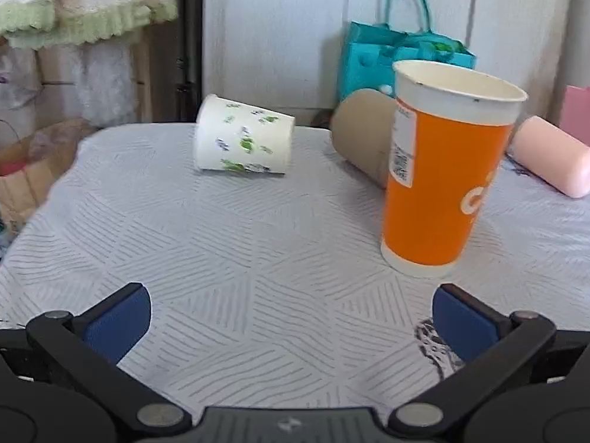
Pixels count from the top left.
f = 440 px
> If a person described the tan cup at (361, 141) as being to the left of the white cup at (243, 143) here, did they make an error?
yes
> In image coordinates where x increases rightward, what sign, positive or negative, does the horizontal displacement from the tan cup at (361, 141) to the white cup at (243, 143) have?
negative
